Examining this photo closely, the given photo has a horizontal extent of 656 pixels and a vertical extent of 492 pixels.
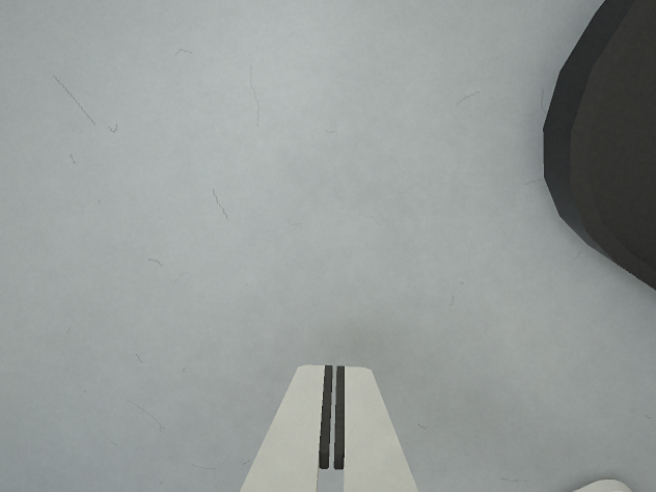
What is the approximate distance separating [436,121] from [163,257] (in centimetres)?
9.7

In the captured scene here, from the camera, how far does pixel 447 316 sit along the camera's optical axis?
127mm

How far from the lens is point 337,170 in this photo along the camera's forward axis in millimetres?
109

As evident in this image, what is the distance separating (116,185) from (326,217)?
0.217 feet

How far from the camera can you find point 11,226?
0.121 metres

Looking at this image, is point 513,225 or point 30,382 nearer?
point 513,225

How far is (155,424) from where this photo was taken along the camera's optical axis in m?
0.155

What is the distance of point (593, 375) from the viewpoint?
5.27 inches

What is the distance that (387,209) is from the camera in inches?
4.44

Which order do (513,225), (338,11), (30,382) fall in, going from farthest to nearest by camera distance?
(30,382) > (513,225) > (338,11)

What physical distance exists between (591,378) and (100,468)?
0.212m

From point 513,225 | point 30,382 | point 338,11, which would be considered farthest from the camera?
point 30,382

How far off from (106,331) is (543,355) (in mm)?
161

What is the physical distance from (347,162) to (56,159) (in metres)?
0.089

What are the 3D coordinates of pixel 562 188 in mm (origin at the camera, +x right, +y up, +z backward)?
(63, 16, -99)

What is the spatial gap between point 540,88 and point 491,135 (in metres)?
0.016

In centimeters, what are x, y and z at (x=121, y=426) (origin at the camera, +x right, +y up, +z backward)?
(-8.8, -7.7, -15.6)

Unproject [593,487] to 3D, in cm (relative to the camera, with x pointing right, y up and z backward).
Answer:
(11.2, -10.1, -15.3)

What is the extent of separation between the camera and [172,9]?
3.72 inches

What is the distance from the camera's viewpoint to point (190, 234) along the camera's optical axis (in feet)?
0.391

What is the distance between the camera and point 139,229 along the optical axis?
0.392ft
